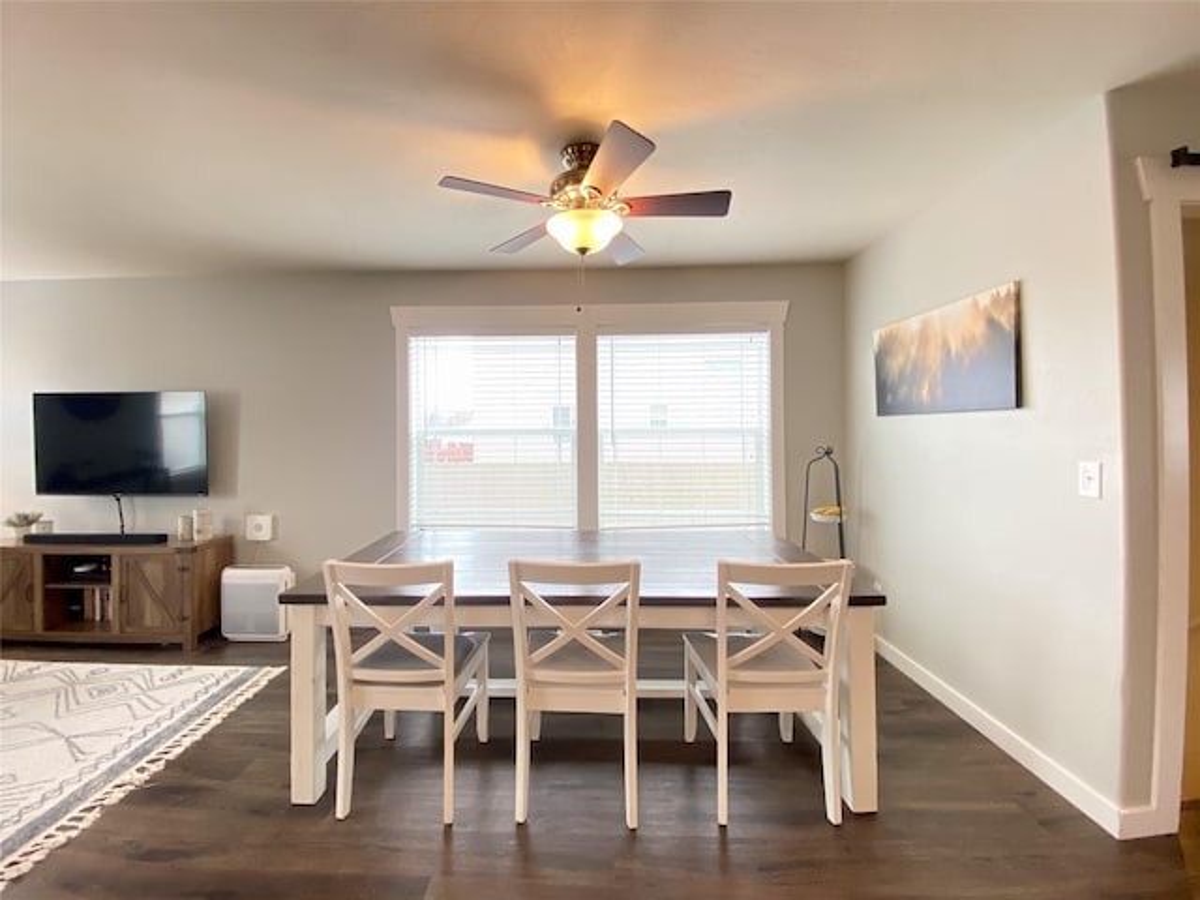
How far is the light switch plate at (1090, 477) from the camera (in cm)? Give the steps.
Edges: (1090, 460), (1090, 498)
True size ≈ 13.0 cm
Size in pixels = 498 − 460 = 38 px
Focal length ≈ 600 px
Depth = focal length × true size ÷ size in pixels = 600 × 13.0 ÷ 38 = 205.3 cm
